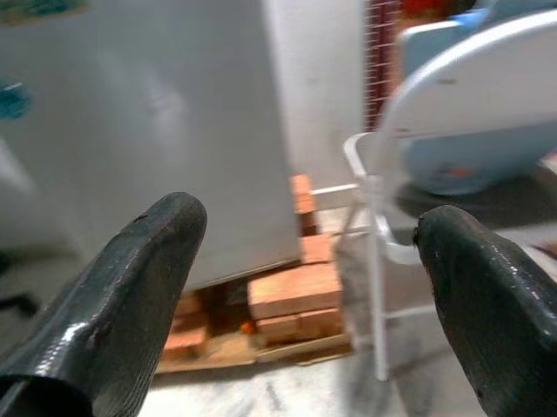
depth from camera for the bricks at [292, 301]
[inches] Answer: 31.8 in
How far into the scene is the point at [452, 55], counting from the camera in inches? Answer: 14.6 in
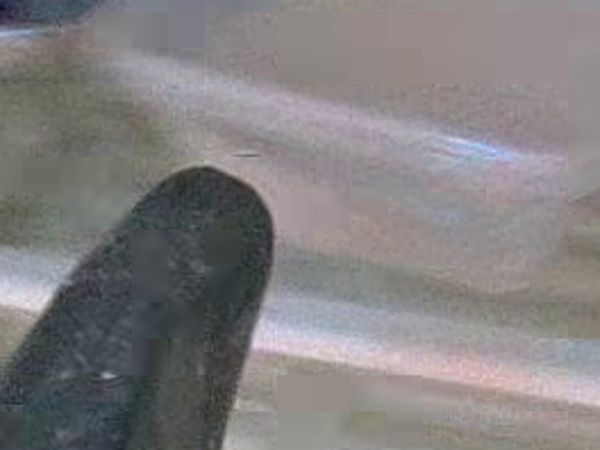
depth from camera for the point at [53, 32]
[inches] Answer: 9.4 in
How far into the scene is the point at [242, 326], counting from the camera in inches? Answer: 3.5 in
